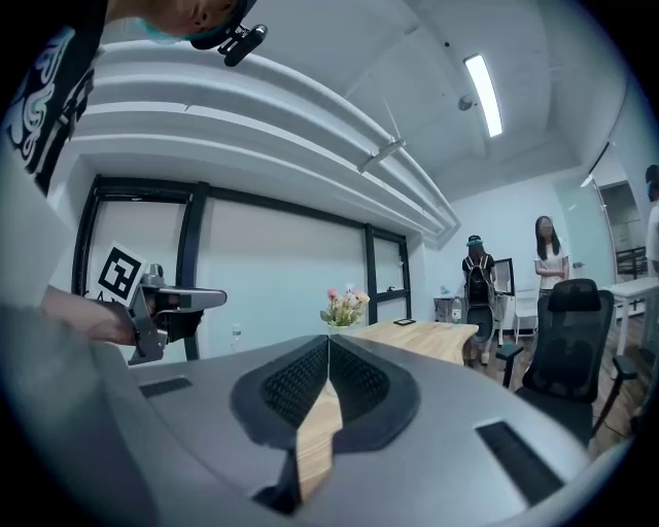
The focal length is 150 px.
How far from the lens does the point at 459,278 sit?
241.6cm

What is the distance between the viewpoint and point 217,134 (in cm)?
71.4

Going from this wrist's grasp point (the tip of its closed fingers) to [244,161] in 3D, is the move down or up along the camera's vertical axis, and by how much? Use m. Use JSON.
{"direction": "up", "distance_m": 0.681}

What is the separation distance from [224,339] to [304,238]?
104.2cm

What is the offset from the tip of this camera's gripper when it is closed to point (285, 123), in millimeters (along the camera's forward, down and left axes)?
(615, -850, 253)

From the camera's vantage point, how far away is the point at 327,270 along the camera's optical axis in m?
1.51

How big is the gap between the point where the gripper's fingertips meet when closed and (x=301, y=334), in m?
1.31

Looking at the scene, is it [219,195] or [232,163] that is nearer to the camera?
[232,163]

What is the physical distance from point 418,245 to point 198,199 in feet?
8.74

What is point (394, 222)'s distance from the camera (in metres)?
1.81

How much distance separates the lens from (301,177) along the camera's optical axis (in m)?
1.06

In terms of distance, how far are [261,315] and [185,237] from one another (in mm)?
760

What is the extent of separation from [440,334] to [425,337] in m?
0.12

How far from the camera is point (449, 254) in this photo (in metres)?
2.62

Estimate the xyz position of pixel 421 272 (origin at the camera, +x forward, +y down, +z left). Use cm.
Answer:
(214.6, 20.8, -138.6)

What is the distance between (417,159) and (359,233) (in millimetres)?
2187

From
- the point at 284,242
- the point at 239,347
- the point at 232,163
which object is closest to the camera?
the point at 232,163

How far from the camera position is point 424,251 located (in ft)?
7.17

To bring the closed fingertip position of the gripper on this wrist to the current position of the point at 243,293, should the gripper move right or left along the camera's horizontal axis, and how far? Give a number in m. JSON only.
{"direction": "left", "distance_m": 0.628}

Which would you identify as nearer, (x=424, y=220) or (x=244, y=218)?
(x=244, y=218)

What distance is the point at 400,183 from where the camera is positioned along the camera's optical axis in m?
1.36

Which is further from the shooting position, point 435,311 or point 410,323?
point 435,311

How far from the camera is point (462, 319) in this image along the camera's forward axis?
80.82 inches

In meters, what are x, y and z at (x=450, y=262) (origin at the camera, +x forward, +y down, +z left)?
(2.593, 0.088, -2.357)

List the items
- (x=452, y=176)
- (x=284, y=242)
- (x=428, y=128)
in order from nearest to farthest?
(x=284, y=242), (x=428, y=128), (x=452, y=176)

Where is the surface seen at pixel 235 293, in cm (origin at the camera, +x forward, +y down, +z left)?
(100.6, 25.6, 68.4)

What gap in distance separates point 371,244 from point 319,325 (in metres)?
1.07
